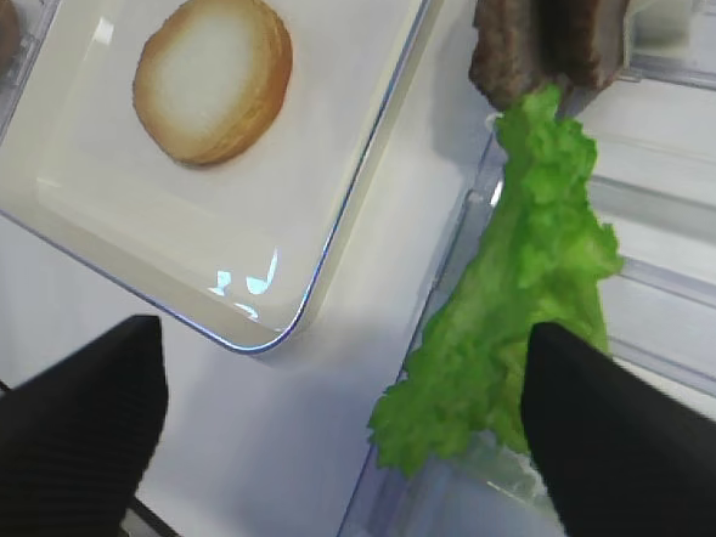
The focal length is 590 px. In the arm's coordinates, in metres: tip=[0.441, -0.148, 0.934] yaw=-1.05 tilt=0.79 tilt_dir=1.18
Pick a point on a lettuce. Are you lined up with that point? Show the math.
Lettuce: pixel (540, 264)
Going straight down, the gripper lands at: (447, 352)
Gap right in the picture ≈ 0.029 m
Gap up in the picture ≈ 0.021 m
Picture right, in the arm's axes = (cos(yaw), sin(yaw)) = (cos(-1.05), sin(-1.05)) = (0.498, -0.867)
Picture up, in the arm's axes = (-sin(yaw), cos(yaw)) = (0.867, 0.498)
Move = gap right · picture right + gap up · picture up = 0.029 · (0.498, -0.867) + 0.021 · (0.867, 0.498) = (0.033, -0.015) m
Target = tip + move = (0.441, -0.148) + (0.033, -0.015) = (0.474, -0.163) m
Length of the move = √(0.033² + (-0.015)²) = 0.036 m
Lined up (within 0.02 m)? 0.036 ≥ 0.02, so no
